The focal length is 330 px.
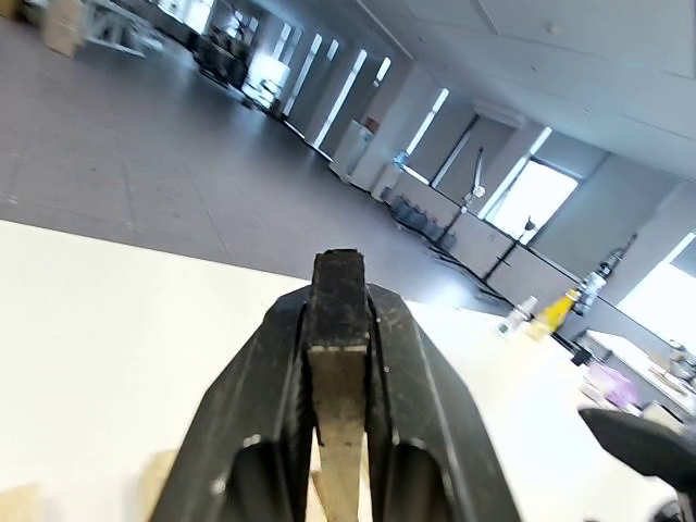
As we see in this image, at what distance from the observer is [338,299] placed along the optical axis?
7.2 cm

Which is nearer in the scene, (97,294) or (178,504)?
(178,504)

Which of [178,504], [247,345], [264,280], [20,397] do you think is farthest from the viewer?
[264,280]

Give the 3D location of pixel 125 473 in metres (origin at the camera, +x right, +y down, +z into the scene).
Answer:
(-0.144, 0.128, 0.214)

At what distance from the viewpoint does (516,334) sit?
42.98 inches

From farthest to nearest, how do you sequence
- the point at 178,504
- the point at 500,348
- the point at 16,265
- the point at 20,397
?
the point at 500,348
the point at 16,265
the point at 20,397
the point at 178,504

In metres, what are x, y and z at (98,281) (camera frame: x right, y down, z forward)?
(-0.250, 0.003, 0.331)

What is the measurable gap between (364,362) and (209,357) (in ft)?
1.006

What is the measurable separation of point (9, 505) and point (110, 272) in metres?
0.243

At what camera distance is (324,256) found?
0.282 feet

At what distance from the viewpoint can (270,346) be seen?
66 millimetres

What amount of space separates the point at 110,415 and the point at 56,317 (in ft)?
0.351

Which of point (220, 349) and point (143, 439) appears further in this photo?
point (220, 349)

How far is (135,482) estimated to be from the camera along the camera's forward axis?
8.37 inches

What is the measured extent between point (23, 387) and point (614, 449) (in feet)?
1.181

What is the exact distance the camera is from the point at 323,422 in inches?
2.86

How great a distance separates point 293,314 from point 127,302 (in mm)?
328

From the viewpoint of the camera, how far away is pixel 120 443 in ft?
0.743

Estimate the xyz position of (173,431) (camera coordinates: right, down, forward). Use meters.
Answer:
(-0.133, 0.118, 0.253)

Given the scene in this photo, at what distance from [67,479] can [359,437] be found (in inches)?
8.82

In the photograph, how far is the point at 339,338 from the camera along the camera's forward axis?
0.209 feet

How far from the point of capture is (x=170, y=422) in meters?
0.256
